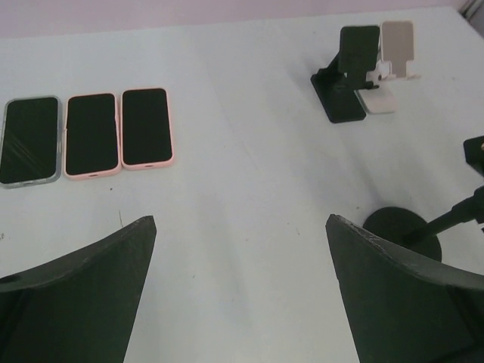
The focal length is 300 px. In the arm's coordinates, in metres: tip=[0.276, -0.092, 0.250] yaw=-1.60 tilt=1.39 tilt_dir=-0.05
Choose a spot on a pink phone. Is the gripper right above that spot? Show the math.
Pink phone: pixel (91, 132)
Where the gripper would land: (221, 294)
Offset right in the image ≈ -0.200 m
Offset up in the image ≈ 0.221 m
Image right, in the arm's axes = (cos(yaw), sin(yaw)) = (cos(-1.60), sin(-1.60)) = (-0.029, -1.000)
Image up, in the arm's axes = (-sin(yaw), cos(yaw)) = (1.000, -0.029)
Move = offset right * image right + offset up * image up = -0.200 * (-0.029, -1.000) + 0.221 * (1.000, -0.029) = (0.227, 0.194) m
Goal = tip + move = (0.276, -0.092) + (0.227, 0.194) = (0.503, 0.102) m
Distance to move = sqrt(0.227^2 + 0.194^2) = 0.299 m
Lined up (within 0.02 m)? 0.299 >= 0.02, so no
